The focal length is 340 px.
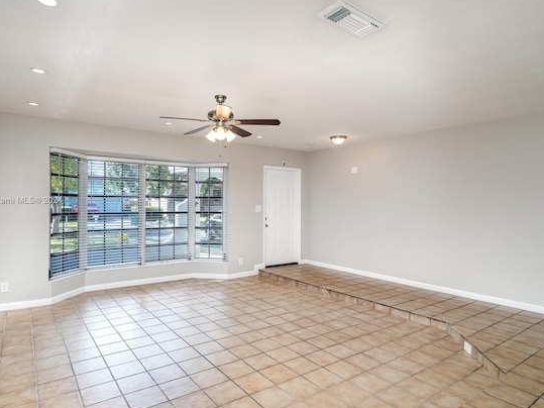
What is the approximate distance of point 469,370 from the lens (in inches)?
122

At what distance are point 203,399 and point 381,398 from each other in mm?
1344

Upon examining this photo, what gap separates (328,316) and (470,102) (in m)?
3.12

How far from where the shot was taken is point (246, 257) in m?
6.65

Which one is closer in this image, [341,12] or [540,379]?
[341,12]

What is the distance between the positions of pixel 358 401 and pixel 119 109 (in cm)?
412

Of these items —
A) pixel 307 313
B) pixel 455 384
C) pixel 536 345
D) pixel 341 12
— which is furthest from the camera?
pixel 307 313

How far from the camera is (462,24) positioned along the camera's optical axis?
2.31 metres

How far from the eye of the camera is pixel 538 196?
4.52 meters

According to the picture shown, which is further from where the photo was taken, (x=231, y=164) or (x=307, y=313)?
(x=231, y=164)

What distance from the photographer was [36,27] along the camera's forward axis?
226 centimetres

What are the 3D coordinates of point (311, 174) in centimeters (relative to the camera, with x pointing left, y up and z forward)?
(-87, 67, 761)

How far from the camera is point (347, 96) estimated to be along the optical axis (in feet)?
12.3

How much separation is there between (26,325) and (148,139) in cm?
314

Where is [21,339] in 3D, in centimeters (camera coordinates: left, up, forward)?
(266, -144, 345)

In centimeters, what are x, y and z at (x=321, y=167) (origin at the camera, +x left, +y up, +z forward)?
(-107, 81, 737)

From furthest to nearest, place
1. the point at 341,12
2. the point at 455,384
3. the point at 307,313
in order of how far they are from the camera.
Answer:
the point at 307,313 → the point at 455,384 → the point at 341,12

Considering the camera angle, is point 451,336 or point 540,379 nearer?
point 540,379

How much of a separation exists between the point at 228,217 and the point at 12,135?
3.55m

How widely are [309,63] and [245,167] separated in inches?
153

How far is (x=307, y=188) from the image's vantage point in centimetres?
765

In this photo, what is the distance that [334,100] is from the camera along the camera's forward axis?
3897 millimetres

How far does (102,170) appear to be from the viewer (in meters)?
5.43
